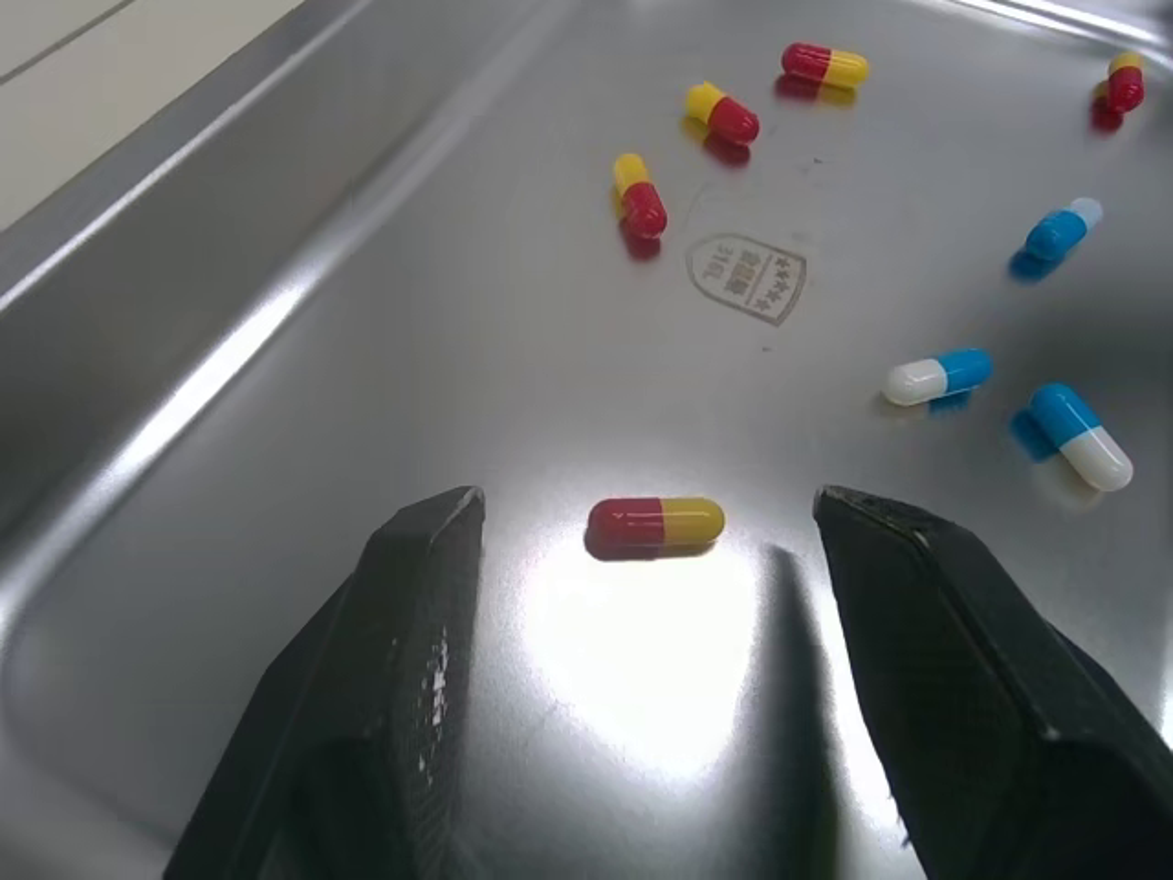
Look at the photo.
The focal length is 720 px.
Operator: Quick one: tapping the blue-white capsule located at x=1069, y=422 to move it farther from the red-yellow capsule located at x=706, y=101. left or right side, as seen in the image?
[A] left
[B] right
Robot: A
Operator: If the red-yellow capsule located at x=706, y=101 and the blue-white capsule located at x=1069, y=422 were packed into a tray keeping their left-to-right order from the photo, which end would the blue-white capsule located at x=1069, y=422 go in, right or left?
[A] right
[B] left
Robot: A
